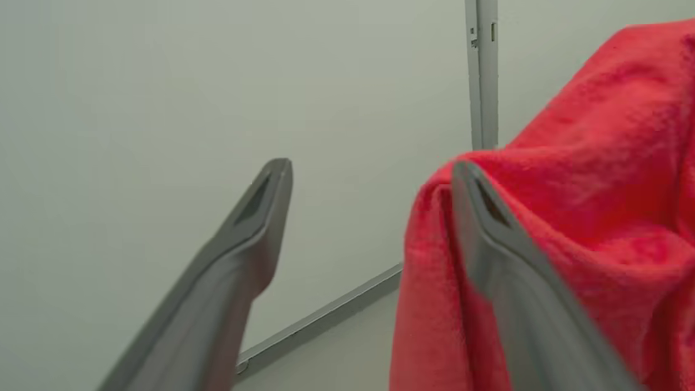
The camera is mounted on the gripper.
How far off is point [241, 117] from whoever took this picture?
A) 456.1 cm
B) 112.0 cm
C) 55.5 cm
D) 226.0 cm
C
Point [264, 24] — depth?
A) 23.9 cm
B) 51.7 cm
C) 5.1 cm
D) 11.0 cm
B
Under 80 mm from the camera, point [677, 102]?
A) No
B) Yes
A
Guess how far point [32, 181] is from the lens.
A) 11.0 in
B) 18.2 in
B
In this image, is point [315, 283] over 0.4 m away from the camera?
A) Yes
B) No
A
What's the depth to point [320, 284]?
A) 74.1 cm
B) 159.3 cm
A
